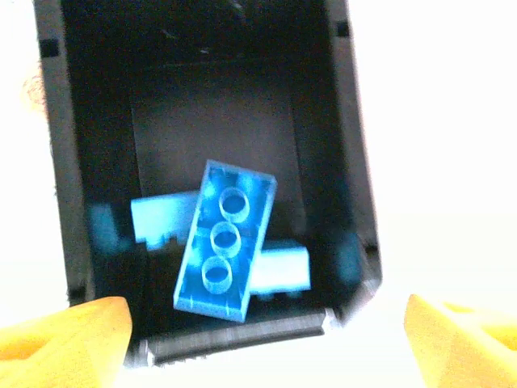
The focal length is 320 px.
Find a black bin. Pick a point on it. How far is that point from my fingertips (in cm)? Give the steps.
Where the fingertips would meet: at (267, 309), depth ≈ 9.4 cm
Black bin: at (160, 86), depth ≈ 19.1 cm
Forward = object depth − fingertip depth = 19.1 − 9.4 = 9.7 cm
Right of the fingertips ≈ -6.3 cm
Down from the fingertips ≈ -10.0 cm
Distance = √(forward² + right² + down²) = √(9.7² + (-6.3)² + (-10.0)²) = 15.3 cm
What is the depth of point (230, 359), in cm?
19.6
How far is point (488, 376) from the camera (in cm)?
6.1
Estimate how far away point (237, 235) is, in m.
0.144
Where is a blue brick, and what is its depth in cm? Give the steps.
Location: (227, 234)
Edges: (207, 314), (242, 168)
Size in pixels = √((242 − 207)² + (314 − 168)²) = 150 px
Real size ≈ 6.9 cm
Distance from the camera = focal length × real size ÷ size in pixels = 320 × 6.9 ÷ 150 = 14.7 cm
